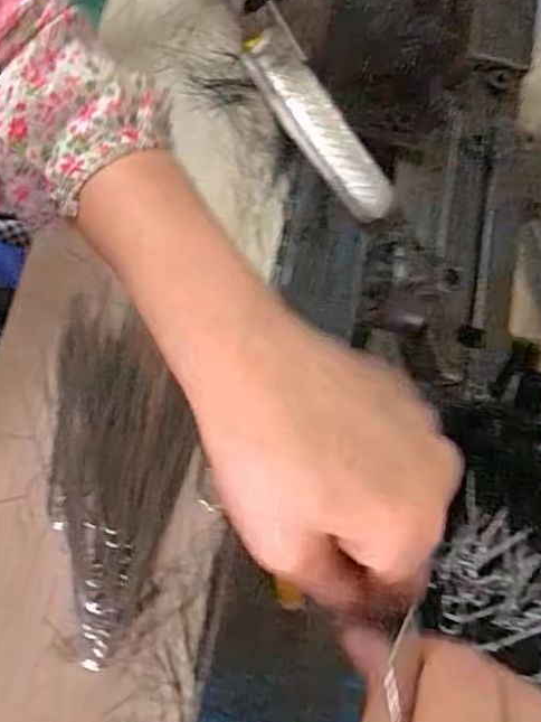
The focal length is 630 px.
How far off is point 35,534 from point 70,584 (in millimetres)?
35

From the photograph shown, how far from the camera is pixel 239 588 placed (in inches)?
15.46

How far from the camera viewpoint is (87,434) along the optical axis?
0.38m

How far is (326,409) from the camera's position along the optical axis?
0.22 metres

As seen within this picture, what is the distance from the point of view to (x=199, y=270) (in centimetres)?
22.3

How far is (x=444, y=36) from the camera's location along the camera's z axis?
1.323ft

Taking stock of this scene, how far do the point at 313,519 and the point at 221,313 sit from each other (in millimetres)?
72

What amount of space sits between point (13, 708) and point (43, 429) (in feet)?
0.49

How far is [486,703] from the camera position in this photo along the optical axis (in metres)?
0.20

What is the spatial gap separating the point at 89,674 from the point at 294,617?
119mm

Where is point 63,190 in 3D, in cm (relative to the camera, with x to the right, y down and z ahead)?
(-8.0, -6.5, 22.5)

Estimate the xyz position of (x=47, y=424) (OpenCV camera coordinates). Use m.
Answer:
(-0.137, 0.037, 0.374)

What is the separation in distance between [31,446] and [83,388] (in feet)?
0.15

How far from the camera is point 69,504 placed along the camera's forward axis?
0.37 metres

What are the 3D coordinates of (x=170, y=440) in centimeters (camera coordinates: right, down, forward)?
(-6.3, 4.5, 38.0)

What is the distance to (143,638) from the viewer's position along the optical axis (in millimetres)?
379

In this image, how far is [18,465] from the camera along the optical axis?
369mm

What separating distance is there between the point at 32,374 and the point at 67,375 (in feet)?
0.07
